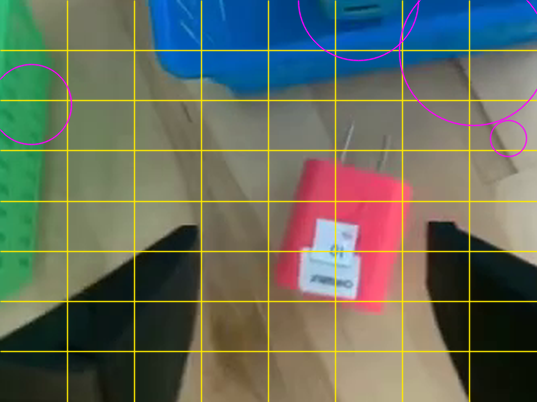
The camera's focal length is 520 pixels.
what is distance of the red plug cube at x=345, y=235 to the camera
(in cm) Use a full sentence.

The red plug cube at x=345, y=235 lies at roughly 15.3 cm from the camera.

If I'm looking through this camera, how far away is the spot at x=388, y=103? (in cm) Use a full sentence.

The distance from the camera to the spot at x=388, y=103 comes out to 18.9 cm.

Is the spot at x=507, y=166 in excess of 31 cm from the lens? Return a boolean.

False

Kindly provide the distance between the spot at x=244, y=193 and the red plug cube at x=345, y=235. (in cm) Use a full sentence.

As the crow flies, the spot at x=244, y=193 to the red plug cube at x=345, y=235 is 4.9 cm.

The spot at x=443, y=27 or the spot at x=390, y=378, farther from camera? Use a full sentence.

Measured from the camera, the farther of the spot at x=443, y=27 and the spot at x=390, y=378 is the spot at x=390, y=378.

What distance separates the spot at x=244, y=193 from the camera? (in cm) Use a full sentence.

The camera sees the spot at x=244, y=193 at a depth of 18.8 cm.

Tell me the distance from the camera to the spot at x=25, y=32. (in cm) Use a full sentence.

Along the camera's viewing axis, the spot at x=25, y=32 is 16.2 cm out.

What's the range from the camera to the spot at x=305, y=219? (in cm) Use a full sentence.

The depth at the spot at x=305, y=219 is 15.4 cm.

